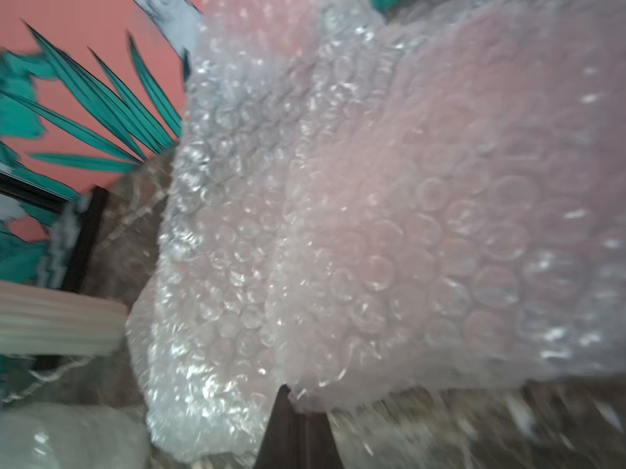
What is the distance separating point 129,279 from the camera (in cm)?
33.9

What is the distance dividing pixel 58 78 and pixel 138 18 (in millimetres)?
158

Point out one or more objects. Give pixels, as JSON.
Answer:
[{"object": "loose bubble wrap sheet", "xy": [371, 202]}]

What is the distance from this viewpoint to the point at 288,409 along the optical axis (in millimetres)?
73

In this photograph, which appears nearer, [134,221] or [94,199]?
[134,221]

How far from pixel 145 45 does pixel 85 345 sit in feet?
1.098

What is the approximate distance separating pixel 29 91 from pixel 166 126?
177 mm

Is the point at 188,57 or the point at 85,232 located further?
the point at 85,232

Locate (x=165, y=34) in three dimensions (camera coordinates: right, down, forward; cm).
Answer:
(-17.8, -22.5, 31.0)

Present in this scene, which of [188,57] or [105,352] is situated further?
[188,57]

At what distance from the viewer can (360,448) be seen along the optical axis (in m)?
0.157

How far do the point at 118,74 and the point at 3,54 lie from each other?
0.131 meters

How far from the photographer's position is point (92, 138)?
1.395ft

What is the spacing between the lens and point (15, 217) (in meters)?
0.504

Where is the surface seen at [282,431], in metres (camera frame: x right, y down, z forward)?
(-0.008, 0.047, 0.065)

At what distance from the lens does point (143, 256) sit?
341 mm

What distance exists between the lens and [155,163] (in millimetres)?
416

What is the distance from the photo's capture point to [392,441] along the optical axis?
5.94 inches
